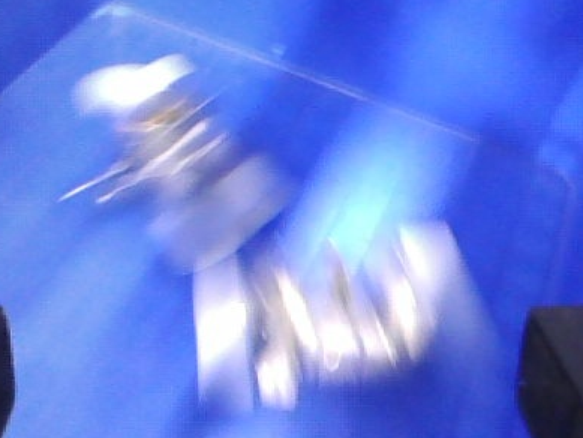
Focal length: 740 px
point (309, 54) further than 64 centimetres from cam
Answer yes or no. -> No
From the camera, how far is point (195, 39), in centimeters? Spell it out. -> Forty-three centimetres
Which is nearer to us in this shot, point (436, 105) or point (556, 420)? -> Point (556, 420)
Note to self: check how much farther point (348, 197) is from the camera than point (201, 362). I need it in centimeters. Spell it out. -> Seven centimetres
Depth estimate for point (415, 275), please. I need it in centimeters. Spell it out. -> Thirty-four centimetres
